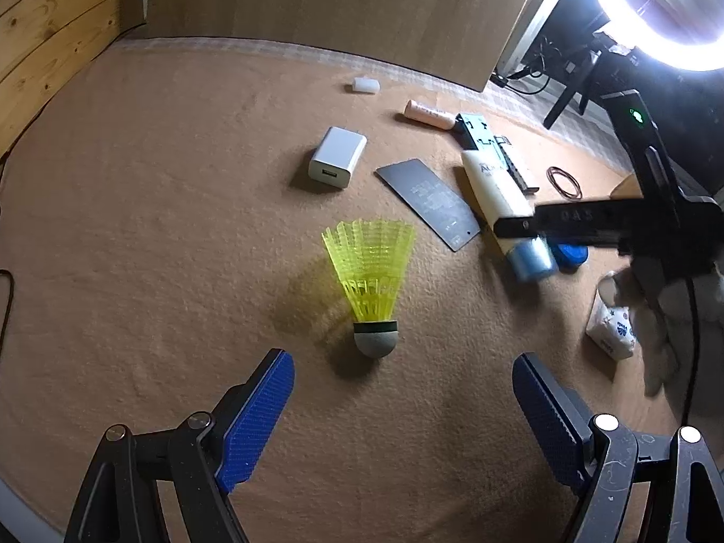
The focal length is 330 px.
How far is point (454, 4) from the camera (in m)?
0.32
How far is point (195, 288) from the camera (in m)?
0.18
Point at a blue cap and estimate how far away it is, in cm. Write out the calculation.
Location: (530, 259)
Edges: (521, 240), (541, 279)
Apparent size = sqrt((541 - 521)^2 + (279 - 240)^2) = 44 px
Physical size ≈ 3.5 cm
Depth = focal length * physical size / apparent size = 330 * 3.5 / 44 = 26.2 cm
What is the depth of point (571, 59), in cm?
40.2
